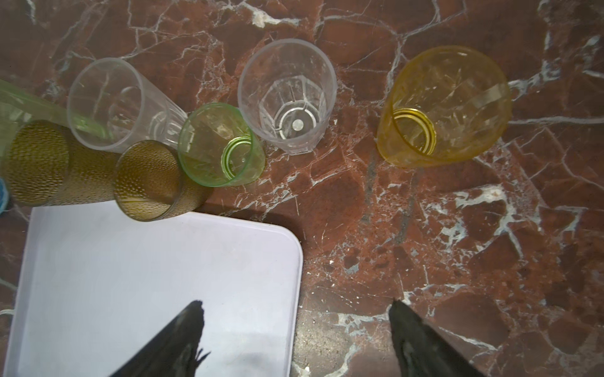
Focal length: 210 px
- Approach-axis distance from fingertips to the tray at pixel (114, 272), please. Measure in centimetres. Roughly is fine. Leave out the unit.
= 14
- Is the tray on the gripper's right or left side?
= left
